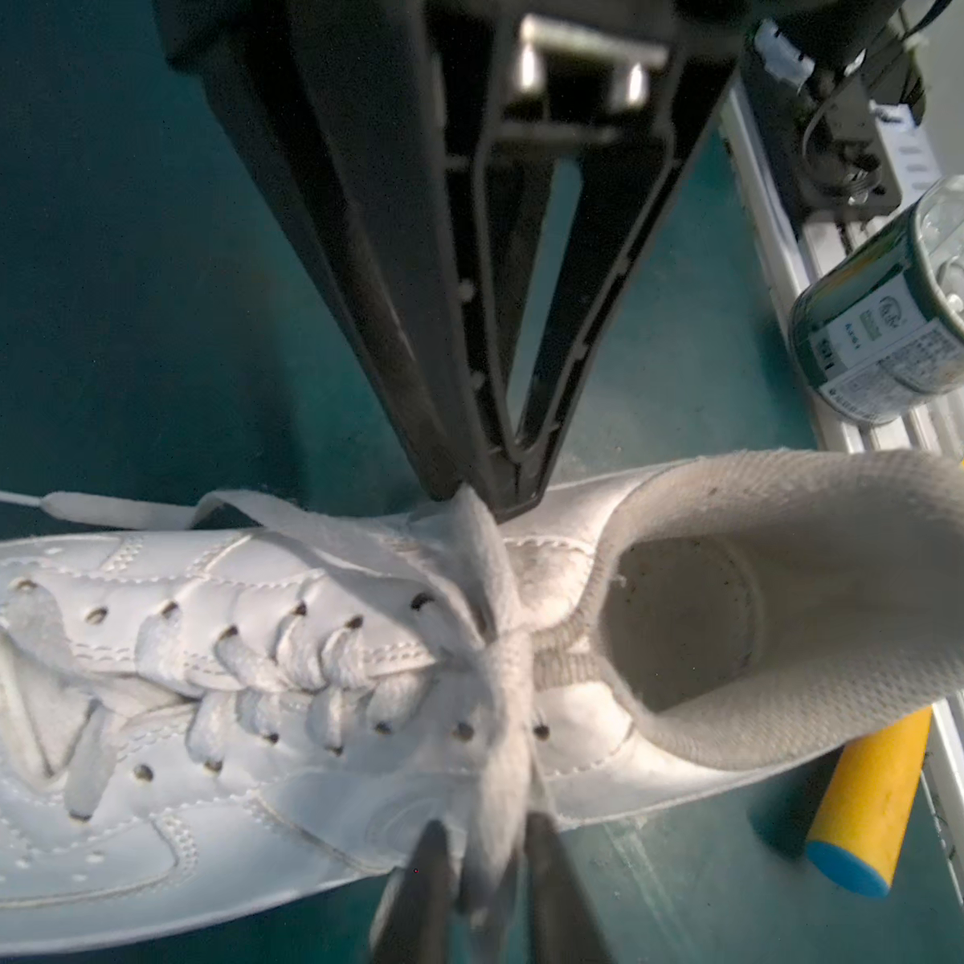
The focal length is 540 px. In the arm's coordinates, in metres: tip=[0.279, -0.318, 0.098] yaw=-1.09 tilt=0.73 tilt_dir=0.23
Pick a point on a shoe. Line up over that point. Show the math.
Shoe: pixel (107, 737)
Going straight down, the gripper lands at: (481, 845)
Gap right in the picture ~ -0.066 m
Gap up in the picture ~ 0.016 m
Picture right, in the arm's axes = (cos(yaw), sin(yaw)) = (cos(-1.09), sin(-1.09)) = (0.462, -0.887)
Picture up, in the arm's axes = (-sin(yaw), cos(yaw)) = (0.887, 0.462)
Move = gap right * picture right + gap up * picture up = -0.066 * (0.462, -0.887) + 0.016 * (0.887, 0.462) = (-0.016, 0.066) m
Goal = tip + move = (0.279, -0.318) + (-0.016, 0.066) = (0.263, -0.252) m
Length of the move = sqrt((-0.016)**2 + 0.066**2) = 0.068 m
Lined up before moving (within 0.02 m)? 0.068 >= 0.02, so no
